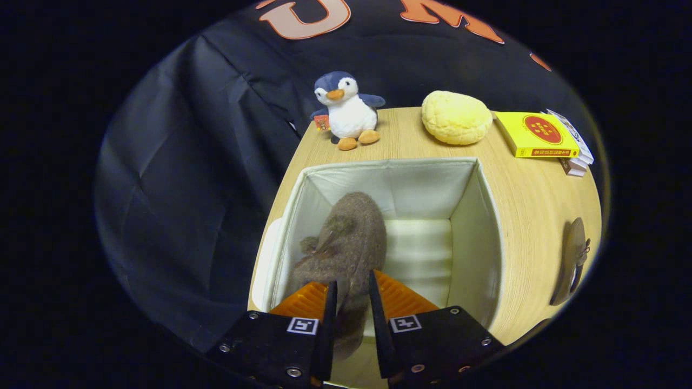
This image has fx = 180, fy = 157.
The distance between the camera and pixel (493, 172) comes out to 28.7cm.
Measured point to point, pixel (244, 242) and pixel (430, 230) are 76.1cm apart.
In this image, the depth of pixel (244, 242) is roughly 68.4cm.
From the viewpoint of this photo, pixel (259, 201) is 81.4cm away.
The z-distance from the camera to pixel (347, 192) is 22.4cm.
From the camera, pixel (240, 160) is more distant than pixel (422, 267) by 42.9cm.
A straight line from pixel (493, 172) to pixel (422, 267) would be 27.9cm long.
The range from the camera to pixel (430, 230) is 25.8cm.
